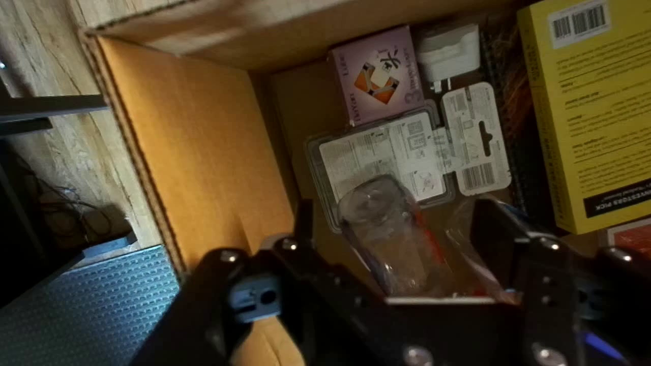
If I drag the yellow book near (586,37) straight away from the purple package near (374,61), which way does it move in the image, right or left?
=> Right.
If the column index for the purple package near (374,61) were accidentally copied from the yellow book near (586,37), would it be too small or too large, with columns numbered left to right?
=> Too large.
